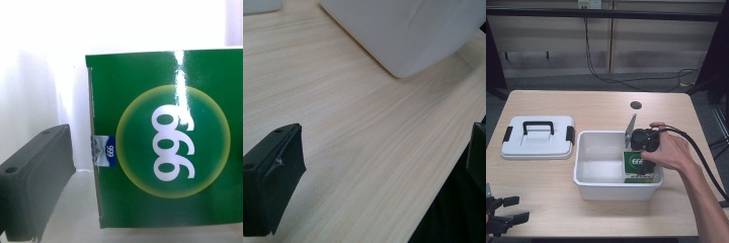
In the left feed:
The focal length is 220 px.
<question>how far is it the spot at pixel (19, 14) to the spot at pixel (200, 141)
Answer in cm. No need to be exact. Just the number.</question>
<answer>18</answer>
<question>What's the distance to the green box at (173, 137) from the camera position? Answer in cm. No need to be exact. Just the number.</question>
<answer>9</answer>
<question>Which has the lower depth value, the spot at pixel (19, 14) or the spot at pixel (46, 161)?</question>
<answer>spot at pixel (46, 161)</answer>
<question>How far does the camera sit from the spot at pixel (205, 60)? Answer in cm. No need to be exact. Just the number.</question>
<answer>9</answer>
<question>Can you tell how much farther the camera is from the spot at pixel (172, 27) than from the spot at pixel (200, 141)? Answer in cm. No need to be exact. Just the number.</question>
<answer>9</answer>
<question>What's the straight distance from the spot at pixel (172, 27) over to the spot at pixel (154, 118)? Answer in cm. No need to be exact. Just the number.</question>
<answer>13</answer>
